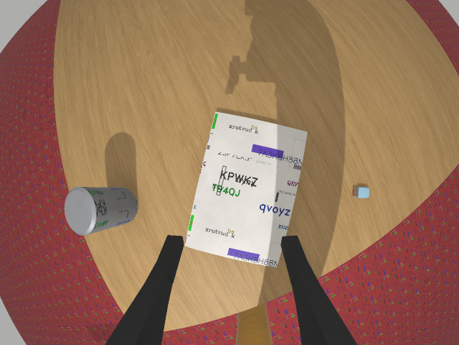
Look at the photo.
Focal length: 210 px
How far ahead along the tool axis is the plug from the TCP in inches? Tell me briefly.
Around 7.0 inches to go.

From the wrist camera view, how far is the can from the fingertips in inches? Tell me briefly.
About 8.0 inches.

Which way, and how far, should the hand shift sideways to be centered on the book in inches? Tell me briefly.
About 0.8 inches to the right, I think.

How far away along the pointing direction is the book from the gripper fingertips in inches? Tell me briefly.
Something like 7.3 inches.

